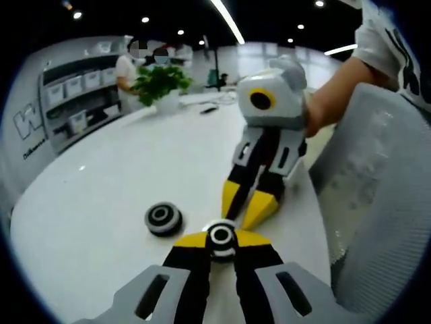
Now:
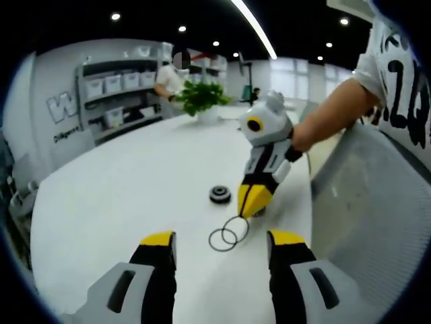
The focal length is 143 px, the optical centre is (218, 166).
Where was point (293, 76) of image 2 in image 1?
[262, 60]
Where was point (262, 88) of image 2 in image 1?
[230, 73]
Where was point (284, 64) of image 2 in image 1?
[252, 48]
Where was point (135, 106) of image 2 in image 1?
[99, 107]
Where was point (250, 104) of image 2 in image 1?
[218, 89]
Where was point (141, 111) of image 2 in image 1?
[104, 111]
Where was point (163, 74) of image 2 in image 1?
[121, 65]
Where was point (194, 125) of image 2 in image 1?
[156, 116]
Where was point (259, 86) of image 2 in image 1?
[226, 71]
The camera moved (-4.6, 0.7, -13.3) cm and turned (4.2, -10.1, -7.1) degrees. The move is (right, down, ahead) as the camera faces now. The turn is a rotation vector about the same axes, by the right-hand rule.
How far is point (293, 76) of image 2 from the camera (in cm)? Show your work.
In image 1: (262, 60)
Lens distortion: too large to triangulate
Depth: about 387.1 cm
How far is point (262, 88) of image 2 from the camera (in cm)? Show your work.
In image 1: (230, 73)
Lens distortion: too large to triangulate
Depth: about 456.4 cm
